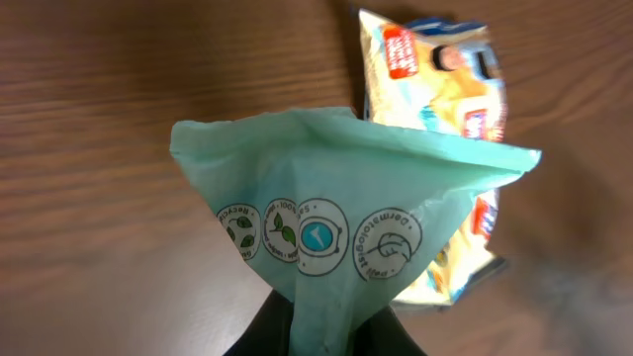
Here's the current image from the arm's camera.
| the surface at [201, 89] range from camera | 21 cm |
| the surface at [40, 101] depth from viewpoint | 18 cm |
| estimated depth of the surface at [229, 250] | 21 cm |
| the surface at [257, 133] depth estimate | 7 cm |
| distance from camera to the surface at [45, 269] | 18 cm |
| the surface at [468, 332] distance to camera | 29 cm |
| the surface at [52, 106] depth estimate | 18 cm |
